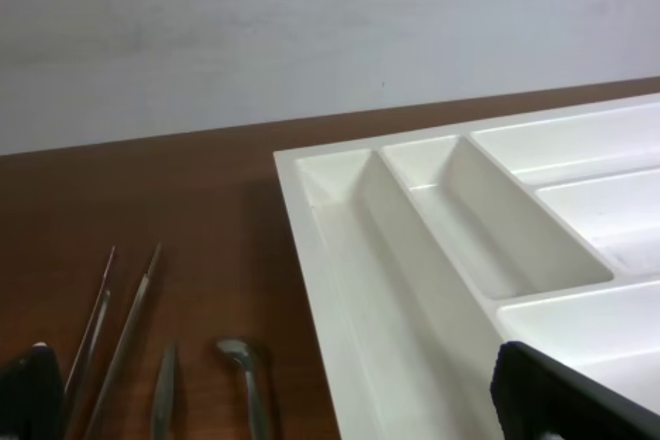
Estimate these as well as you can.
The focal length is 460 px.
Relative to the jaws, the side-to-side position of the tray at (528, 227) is 7.1 inches right.
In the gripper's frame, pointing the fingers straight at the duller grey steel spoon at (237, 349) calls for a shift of 1.1 inches left and 5.6 inches down.
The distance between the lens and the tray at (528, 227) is 13.0 inches.
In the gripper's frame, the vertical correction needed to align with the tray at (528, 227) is 3.4 inches down.
